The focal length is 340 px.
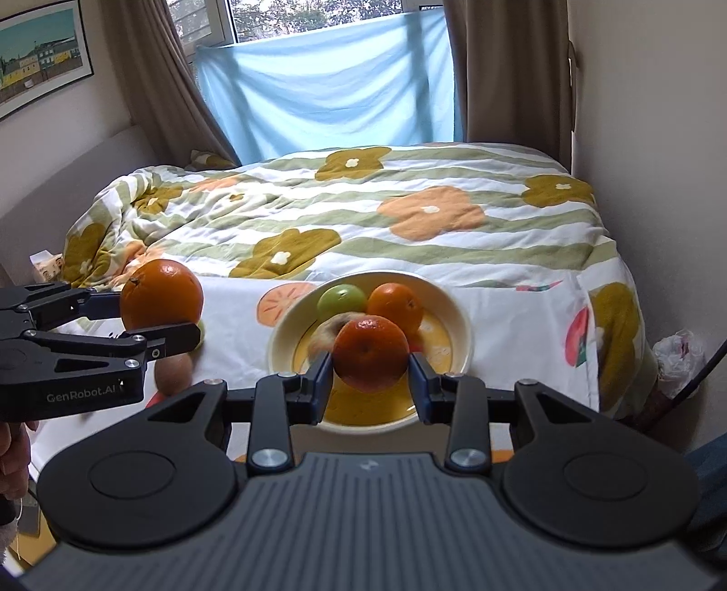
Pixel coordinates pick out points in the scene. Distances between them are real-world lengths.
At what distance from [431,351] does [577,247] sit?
54.0 centimetres

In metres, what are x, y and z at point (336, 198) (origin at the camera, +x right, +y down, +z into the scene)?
(-0.097, -0.254, 1.033)

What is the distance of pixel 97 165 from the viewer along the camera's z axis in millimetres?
1167

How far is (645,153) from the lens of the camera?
0.646 m

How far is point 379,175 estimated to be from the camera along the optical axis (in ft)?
3.658

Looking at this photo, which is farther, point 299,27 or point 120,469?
point 299,27

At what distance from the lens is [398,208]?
36.28 inches

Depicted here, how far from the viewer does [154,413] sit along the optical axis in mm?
68

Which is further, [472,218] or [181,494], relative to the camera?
[472,218]

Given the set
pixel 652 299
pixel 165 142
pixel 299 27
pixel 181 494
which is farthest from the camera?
pixel 165 142

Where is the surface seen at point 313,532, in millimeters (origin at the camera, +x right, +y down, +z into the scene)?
(-8, 37, 39)

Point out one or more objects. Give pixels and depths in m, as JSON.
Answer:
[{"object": "plate", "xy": [459, 313], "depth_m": 0.326}, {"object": "orange", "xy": [160, 294], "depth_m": 0.171}, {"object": "smooth tangerine", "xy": [370, 352], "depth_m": 0.131}]

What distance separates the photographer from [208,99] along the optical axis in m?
1.523

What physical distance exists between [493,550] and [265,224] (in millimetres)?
1058

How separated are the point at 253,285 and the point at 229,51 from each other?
5.122ft

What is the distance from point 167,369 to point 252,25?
1708 mm

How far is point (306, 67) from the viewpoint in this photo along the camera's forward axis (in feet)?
4.525

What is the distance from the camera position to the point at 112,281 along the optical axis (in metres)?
0.929
